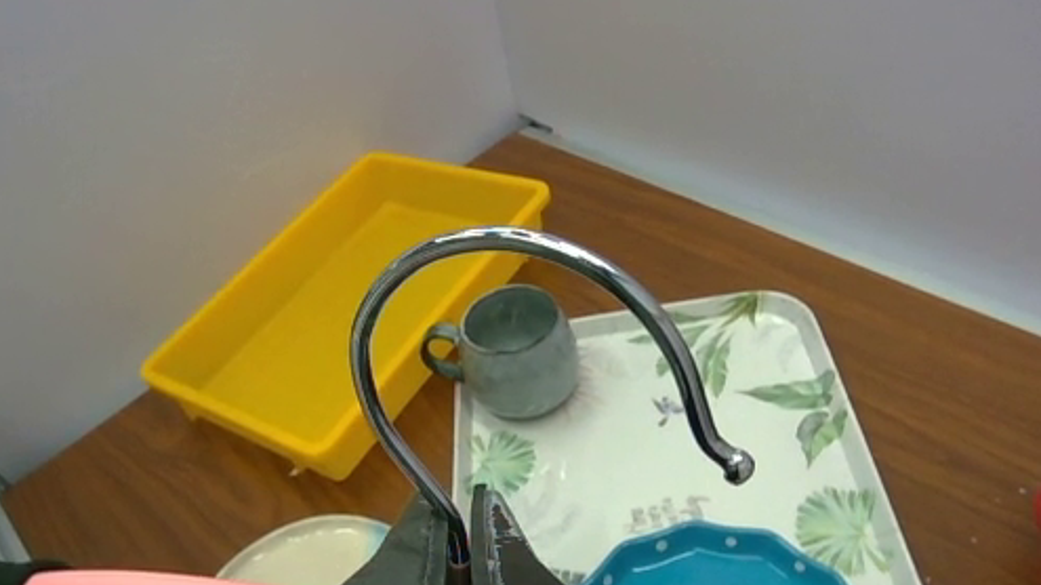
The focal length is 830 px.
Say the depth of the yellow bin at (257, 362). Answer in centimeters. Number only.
83.6
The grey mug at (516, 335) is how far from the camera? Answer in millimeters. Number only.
680
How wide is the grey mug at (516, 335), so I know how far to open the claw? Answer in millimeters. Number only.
98
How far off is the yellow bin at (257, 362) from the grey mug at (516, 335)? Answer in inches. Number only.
11.7
